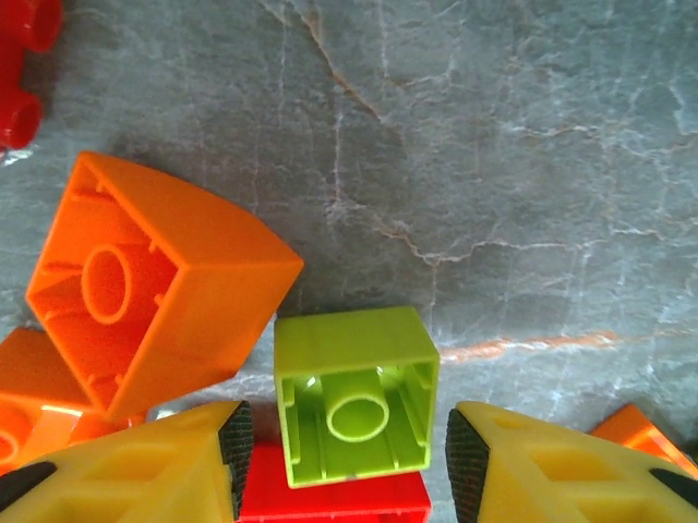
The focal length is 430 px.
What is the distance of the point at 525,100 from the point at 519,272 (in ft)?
0.131

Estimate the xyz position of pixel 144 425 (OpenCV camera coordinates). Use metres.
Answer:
(-0.035, 0.029, 0.075)

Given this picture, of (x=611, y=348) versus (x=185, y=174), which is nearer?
(x=185, y=174)

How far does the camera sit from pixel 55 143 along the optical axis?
7.7cm

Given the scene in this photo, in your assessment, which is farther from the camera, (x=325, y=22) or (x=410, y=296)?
(x=410, y=296)

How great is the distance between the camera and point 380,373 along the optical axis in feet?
0.329

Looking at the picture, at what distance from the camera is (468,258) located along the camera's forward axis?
0.328ft

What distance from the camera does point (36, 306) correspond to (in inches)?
3.00

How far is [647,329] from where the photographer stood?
118mm

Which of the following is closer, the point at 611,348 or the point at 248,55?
the point at 248,55

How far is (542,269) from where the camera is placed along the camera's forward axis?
0.342 ft

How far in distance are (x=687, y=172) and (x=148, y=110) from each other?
11.7cm

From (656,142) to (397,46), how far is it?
0.062m

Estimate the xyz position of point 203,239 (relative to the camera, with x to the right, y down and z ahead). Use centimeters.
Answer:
(-2.2, -0.4, 6.6)

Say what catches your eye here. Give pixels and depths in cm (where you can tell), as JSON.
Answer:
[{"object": "red lego", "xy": [337, 505], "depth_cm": 9.8}, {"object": "large orange lego", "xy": [153, 288]}, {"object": "lime green lego", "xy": [354, 393], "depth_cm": 8.5}]

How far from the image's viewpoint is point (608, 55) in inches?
3.30

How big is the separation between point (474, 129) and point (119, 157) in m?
0.069

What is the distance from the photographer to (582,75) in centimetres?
8.5
